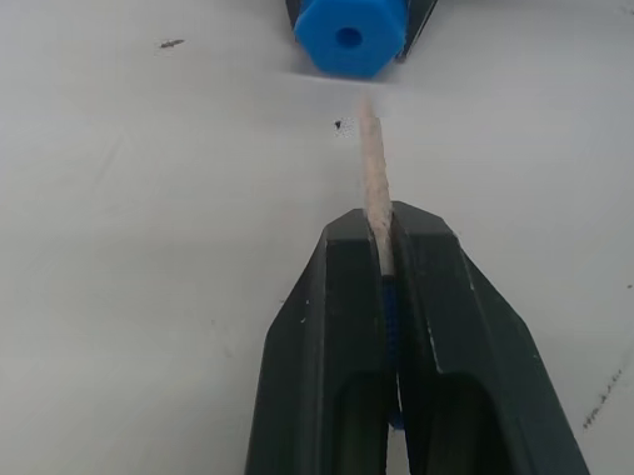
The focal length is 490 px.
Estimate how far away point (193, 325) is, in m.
0.109
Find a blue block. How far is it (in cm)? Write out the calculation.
Pixel: (352, 20)
Edges: (304, 1), (405, 13)
Size in the image = √((405 - 304)² + (13 - 1)²) = 102 px
Actual size ≈ 2.8 cm
Depth = focal length × actual size / size in the image = 490 × 2.8 / 102 = 13.5 cm
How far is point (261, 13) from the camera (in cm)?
16.7
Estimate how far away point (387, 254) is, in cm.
8.5
